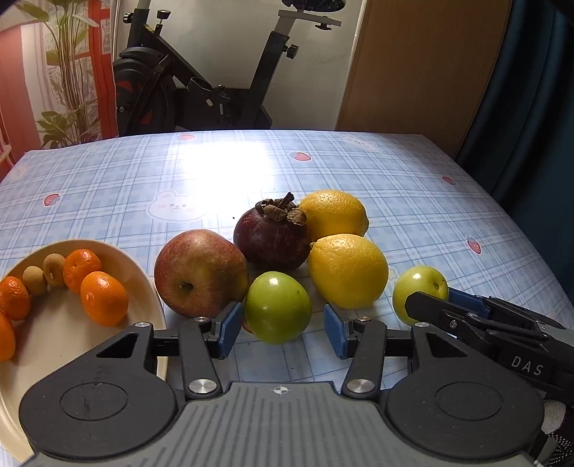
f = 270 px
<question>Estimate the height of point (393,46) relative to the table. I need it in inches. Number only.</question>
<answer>7.2</answer>
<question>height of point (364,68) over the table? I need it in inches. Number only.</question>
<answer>4.4</answer>
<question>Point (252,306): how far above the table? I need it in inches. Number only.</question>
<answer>1.8</answer>
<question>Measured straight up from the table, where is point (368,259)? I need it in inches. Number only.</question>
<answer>2.0</answer>
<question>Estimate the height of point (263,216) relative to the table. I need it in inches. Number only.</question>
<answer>2.0</answer>
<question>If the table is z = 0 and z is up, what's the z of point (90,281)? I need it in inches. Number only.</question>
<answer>1.5</answer>
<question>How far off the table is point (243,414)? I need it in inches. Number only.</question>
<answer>4.8</answer>
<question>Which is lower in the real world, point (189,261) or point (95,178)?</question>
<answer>point (95,178)</answer>
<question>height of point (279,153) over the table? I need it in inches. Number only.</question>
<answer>0.0</answer>
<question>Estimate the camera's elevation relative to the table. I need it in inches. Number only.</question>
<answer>7.3</answer>
